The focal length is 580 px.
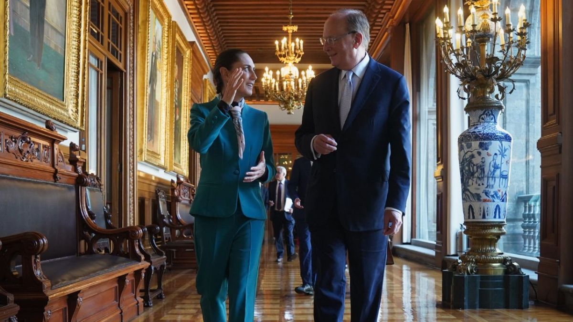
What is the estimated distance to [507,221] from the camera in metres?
6.43

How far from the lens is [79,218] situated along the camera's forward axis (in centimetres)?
400

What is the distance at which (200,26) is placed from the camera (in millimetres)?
11172

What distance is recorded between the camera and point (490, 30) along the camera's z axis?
4.82m

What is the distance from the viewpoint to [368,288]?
2.18 meters

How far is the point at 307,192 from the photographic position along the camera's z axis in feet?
7.60

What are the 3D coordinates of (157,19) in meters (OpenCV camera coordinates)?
(-1.75, -1.92, 7.88)

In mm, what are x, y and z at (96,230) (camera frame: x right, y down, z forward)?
(-1315, 479, 4008)

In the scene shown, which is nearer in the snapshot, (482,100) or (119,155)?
(482,100)

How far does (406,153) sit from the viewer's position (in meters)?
2.17

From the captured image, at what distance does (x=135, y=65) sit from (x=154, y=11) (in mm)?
1206

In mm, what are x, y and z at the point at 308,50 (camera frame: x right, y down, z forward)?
(524, -2614, 13680)

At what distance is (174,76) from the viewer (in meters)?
8.95

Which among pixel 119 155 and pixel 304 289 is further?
pixel 119 155

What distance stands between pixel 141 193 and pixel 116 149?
3.48 ft

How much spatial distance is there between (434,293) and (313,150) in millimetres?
3554

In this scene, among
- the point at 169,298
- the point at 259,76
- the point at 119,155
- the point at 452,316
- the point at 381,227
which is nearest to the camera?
the point at 381,227

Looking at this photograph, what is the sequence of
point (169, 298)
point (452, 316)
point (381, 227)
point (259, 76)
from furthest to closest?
point (259, 76) > point (169, 298) > point (452, 316) > point (381, 227)

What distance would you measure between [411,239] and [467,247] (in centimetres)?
373

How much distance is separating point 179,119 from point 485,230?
6594mm

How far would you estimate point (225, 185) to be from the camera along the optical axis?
2.35 meters

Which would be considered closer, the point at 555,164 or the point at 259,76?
the point at 555,164

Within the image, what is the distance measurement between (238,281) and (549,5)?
3.91m
